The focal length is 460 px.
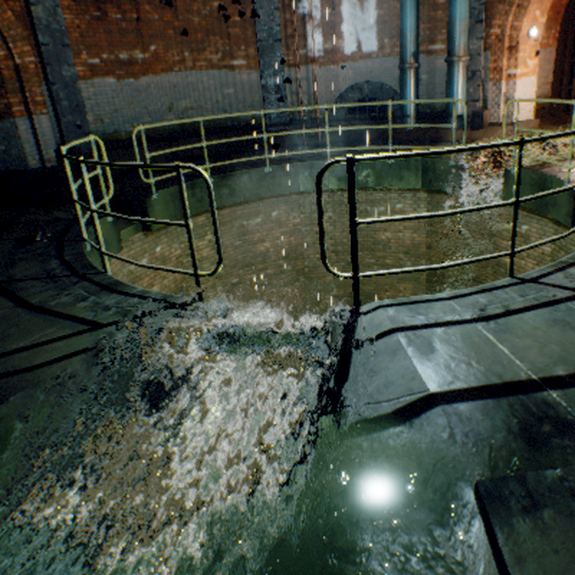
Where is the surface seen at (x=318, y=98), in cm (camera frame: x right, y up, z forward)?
(94, 562, 1312)

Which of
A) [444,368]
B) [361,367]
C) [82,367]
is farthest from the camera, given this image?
[82,367]

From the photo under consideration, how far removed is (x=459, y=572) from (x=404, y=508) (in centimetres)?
36

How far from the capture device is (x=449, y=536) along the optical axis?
1970mm

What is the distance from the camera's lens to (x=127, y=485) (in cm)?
267

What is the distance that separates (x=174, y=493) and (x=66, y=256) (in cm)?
404

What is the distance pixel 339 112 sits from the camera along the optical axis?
13096 millimetres

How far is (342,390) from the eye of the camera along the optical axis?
298cm

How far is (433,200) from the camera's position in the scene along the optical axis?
33.9ft

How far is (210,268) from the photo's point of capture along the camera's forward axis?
35.3 ft

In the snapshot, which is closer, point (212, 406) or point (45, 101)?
point (212, 406)

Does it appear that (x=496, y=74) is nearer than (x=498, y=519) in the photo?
No

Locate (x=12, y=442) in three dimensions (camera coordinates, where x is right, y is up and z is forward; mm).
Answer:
(-1585, -878, 2875)

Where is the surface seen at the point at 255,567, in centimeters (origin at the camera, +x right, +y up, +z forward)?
(-13, -122, 216)

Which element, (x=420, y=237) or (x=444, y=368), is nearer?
(x=444, y=368)

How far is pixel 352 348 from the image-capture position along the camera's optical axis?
11.1 feet

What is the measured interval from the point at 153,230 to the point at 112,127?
4.36 m

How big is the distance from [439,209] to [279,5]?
726 cm

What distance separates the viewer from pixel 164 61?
464 inches

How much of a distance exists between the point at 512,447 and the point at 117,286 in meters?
3.79

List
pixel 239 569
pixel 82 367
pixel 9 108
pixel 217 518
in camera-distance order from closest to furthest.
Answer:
pixel 239 569
pixel 217 518
pixel 82 367
pixel 9 108

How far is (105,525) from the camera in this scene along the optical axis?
8.06 ft

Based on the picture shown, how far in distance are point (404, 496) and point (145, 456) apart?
4.97ft
